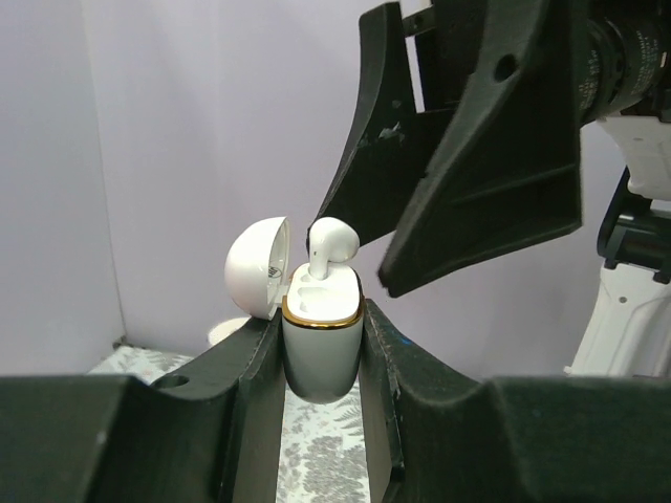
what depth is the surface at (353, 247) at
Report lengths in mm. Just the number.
140

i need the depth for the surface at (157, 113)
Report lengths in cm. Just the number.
72.8

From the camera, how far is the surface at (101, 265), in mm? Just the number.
813

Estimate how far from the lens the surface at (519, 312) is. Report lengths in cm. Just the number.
71.6

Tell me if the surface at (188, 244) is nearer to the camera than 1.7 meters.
yep

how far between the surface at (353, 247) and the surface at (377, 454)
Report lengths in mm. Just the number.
69

